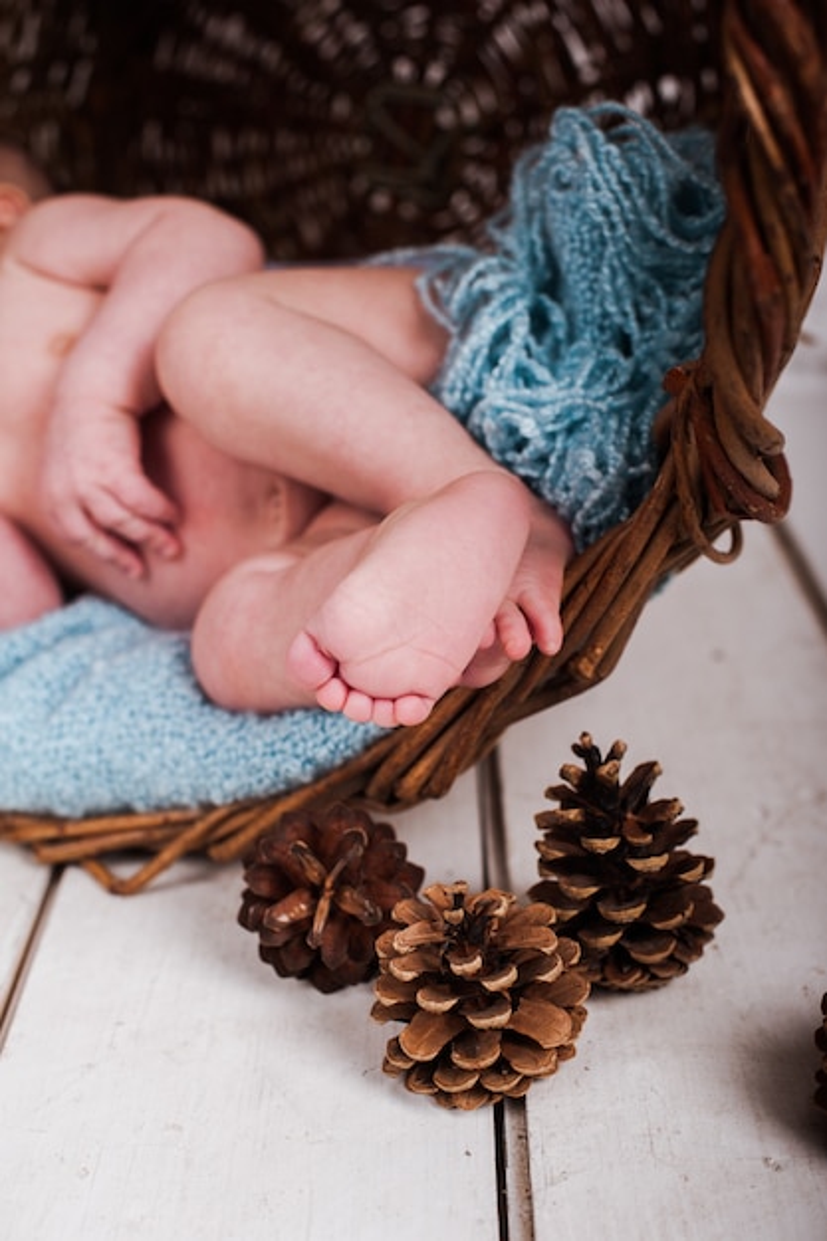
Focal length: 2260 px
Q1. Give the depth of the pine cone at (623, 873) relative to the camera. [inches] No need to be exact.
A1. About 24 in from the camera.

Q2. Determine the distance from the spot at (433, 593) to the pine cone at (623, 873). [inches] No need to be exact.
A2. Best guess: 4 in.

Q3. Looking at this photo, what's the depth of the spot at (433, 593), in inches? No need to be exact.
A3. It's 23 in away.

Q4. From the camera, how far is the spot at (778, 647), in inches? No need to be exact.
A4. 33 in from the camera.

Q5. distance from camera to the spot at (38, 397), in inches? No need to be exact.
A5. The depth is 31 in.

